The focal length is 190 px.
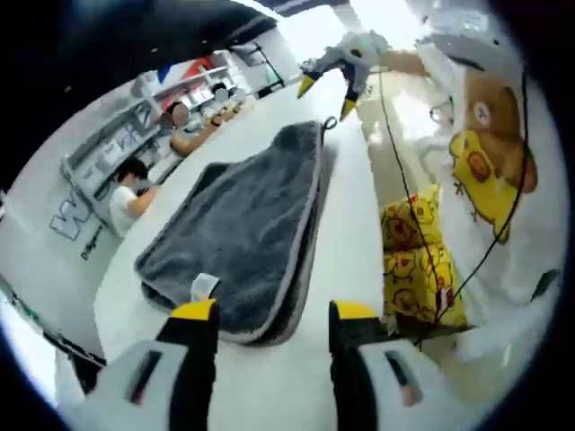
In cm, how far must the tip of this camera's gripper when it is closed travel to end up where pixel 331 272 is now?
6.3

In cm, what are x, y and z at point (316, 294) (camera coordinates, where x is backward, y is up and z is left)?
(-15.6, -7.0, -3.1)

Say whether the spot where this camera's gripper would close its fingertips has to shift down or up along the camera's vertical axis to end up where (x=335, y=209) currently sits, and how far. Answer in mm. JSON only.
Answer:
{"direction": "up", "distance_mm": 58}

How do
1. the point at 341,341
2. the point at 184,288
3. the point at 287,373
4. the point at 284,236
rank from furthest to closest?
the point at 184,288 → the point at 284,236 → the point at 287,373 → the point at 341,341

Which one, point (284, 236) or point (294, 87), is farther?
point (294, 87)

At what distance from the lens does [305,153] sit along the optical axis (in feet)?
0.932

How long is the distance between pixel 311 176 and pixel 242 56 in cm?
233.8

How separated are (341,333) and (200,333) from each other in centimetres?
6.5

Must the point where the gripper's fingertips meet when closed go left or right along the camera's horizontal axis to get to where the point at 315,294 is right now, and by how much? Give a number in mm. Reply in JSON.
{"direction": "right", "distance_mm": 33}

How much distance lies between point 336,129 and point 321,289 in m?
0.340

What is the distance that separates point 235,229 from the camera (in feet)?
0.866

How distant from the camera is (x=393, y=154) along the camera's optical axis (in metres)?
1.482

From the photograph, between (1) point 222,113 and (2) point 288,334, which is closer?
(2) point 288,334

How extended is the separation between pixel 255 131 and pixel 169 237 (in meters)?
0.530

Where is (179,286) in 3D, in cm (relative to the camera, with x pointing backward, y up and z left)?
(-23.9, -10.6, 15.4)

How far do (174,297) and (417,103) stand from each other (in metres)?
3.363

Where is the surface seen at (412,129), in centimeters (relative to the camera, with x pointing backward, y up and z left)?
(-159.5, 97.7, -147.5)

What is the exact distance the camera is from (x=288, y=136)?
30.3 centimetres

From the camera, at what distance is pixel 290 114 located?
0.646m

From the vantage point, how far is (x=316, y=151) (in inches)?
10.66

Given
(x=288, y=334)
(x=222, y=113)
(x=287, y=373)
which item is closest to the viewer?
(x=287, y=373)

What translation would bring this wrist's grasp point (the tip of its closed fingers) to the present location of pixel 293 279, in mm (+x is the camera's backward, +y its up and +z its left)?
(-47, -9, -13)

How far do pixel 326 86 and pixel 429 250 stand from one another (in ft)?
3.071

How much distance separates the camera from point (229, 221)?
28.6cm

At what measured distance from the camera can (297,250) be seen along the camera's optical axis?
0.179 m

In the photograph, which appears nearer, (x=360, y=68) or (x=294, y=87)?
(x=360, y=68)

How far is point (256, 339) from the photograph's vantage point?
14.8cm
